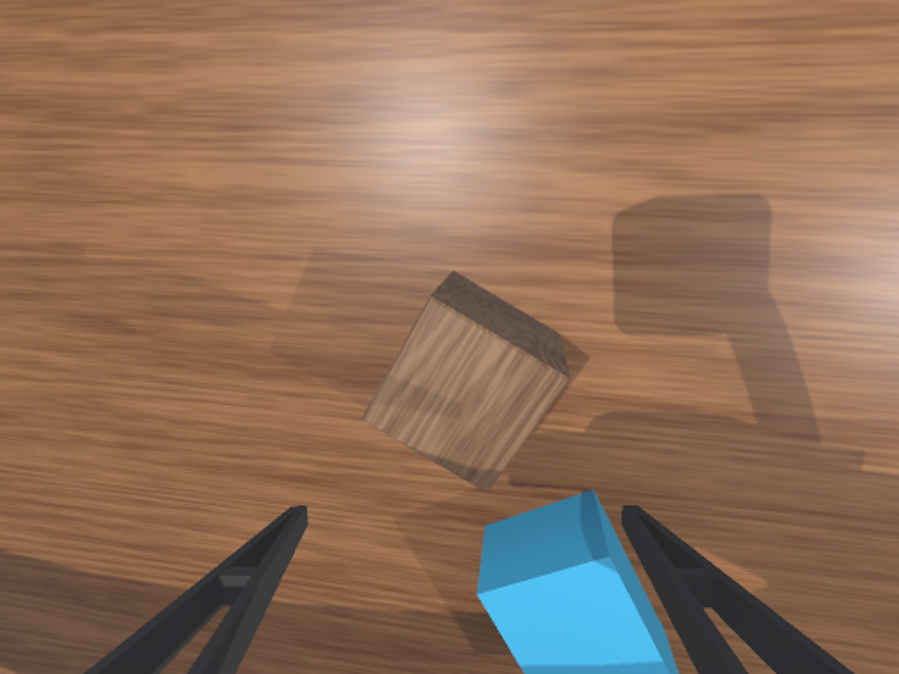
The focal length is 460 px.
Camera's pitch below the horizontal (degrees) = 71
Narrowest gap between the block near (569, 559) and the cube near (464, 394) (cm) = 4.6
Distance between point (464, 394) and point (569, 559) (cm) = 8.2
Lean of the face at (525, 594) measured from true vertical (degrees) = 90
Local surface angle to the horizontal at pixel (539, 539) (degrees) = 90
